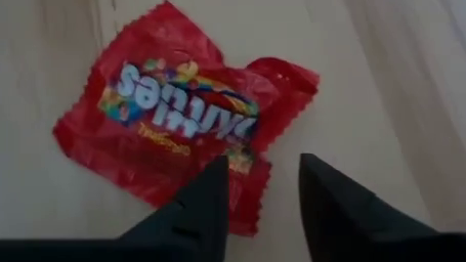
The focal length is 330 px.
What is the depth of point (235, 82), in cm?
11.2
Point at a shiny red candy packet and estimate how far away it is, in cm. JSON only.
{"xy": [170, 110], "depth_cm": 11.1}
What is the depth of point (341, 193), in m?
0.07
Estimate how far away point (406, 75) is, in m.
0.15
